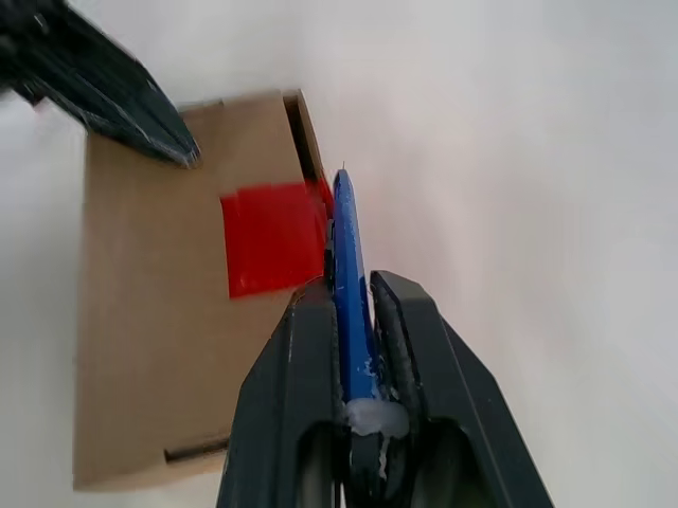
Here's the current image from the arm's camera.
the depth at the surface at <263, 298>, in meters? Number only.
0.146
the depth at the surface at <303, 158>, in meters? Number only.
0.184
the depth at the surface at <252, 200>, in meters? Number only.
0.166
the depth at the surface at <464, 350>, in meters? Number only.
0.066
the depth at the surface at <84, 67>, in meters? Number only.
0.152
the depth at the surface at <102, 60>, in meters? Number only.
0.154
